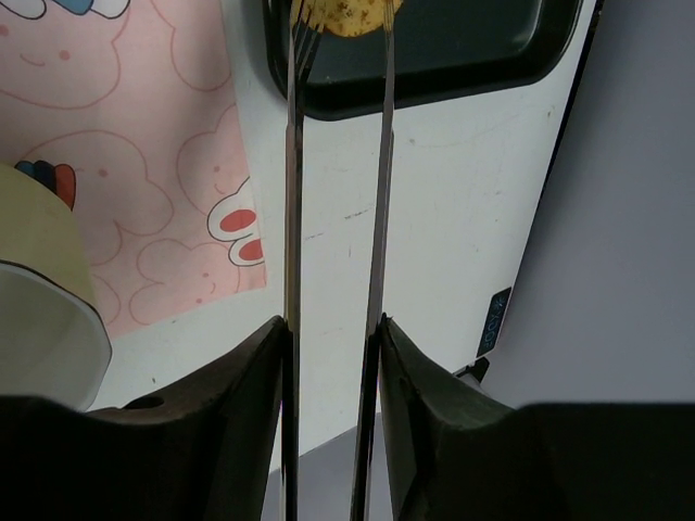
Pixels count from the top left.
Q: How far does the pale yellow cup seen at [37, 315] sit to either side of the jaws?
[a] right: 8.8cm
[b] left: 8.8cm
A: b
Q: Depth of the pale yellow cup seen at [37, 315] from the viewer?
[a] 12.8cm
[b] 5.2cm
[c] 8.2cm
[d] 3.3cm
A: a
